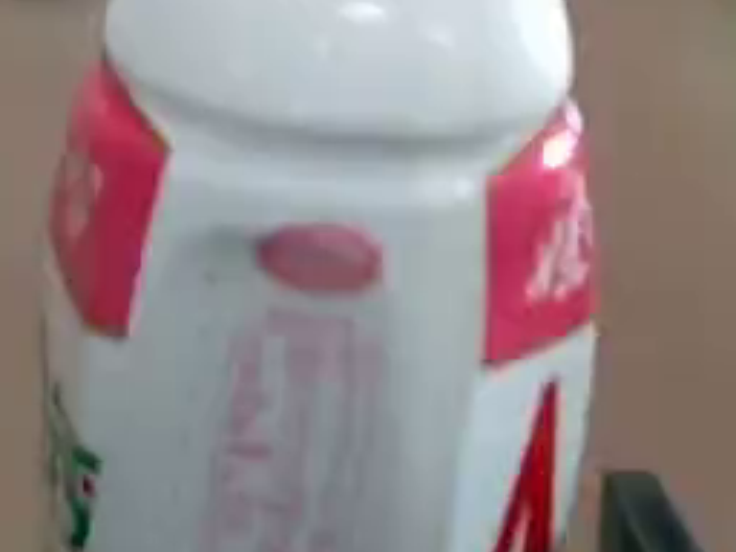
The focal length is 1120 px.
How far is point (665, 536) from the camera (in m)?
0.120
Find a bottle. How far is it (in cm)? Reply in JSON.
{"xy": [320, 277], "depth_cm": 9.6}
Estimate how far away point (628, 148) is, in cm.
50.5
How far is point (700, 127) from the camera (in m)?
0.536
